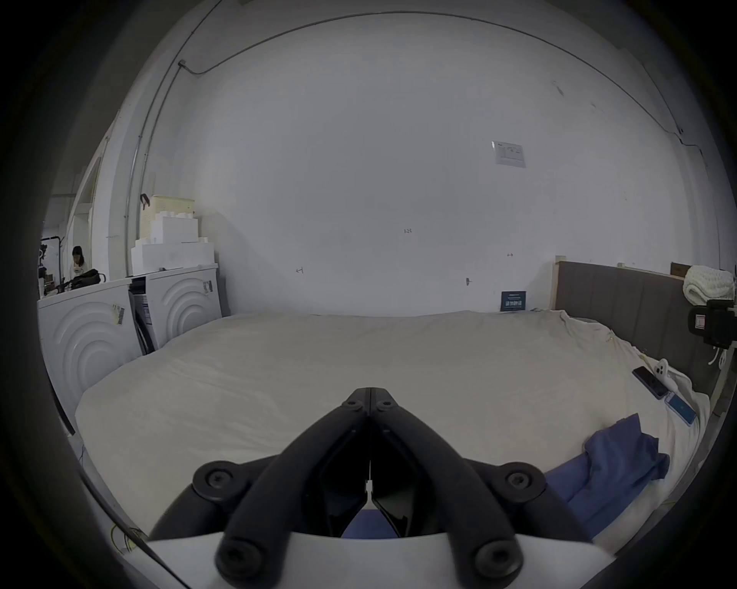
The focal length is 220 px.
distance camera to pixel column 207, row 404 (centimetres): 39.4
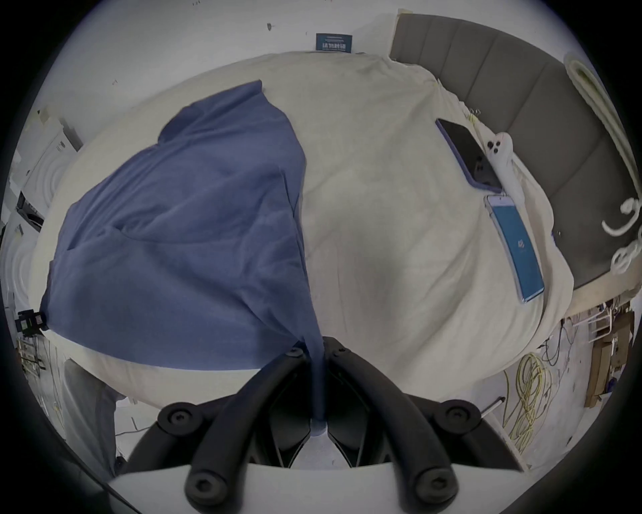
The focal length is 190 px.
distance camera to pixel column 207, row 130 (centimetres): 19.7
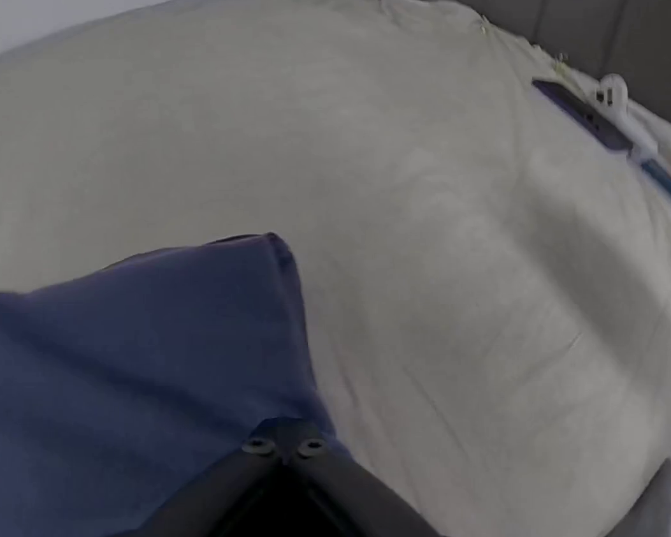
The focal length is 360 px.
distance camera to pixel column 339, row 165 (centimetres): 24.3
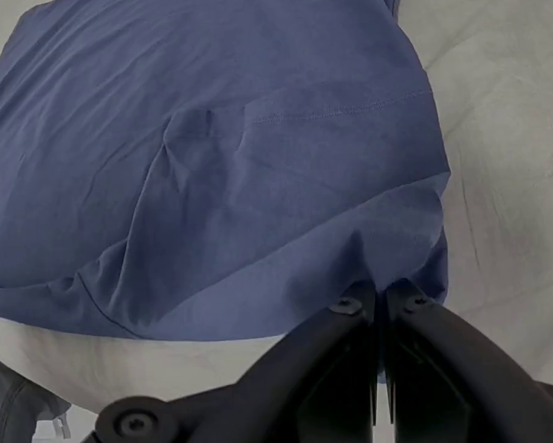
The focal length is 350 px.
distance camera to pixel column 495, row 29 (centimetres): 18.9
